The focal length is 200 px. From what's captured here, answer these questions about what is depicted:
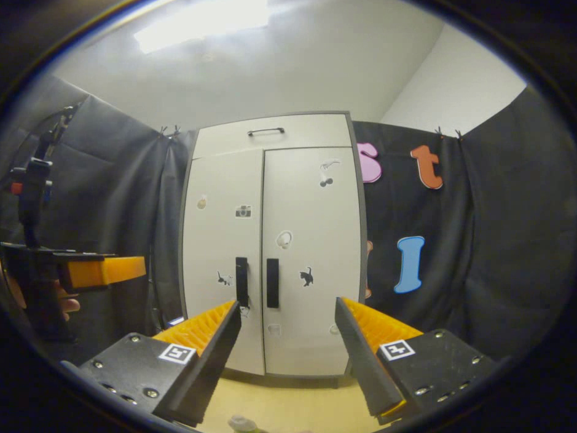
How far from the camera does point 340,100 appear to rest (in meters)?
1.810

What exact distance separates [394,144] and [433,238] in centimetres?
58.0

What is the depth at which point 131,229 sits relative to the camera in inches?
26.15

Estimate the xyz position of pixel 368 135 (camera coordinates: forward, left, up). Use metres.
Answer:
(0.896, -0.425, 0.484)

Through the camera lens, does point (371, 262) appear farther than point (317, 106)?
No

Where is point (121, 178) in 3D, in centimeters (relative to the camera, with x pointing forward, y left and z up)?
(61.6, 73.1, 19.3)

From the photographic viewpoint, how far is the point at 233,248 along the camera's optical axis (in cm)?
47.7

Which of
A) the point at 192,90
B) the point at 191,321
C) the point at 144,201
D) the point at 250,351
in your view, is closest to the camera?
the point at 191,321

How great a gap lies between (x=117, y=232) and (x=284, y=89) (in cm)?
202.8

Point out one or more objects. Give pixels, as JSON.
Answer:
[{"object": "bottle", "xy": [243, 424]}]

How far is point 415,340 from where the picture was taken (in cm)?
6.3

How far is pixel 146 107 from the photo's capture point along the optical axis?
1.458 meters

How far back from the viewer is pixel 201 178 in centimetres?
54.0

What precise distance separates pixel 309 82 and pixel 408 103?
1034mm

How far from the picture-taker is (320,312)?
0.439m

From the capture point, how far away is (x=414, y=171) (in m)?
0.831

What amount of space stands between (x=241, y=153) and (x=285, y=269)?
1.271 ft

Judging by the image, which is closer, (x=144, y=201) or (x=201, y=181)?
(x=201, y=181)
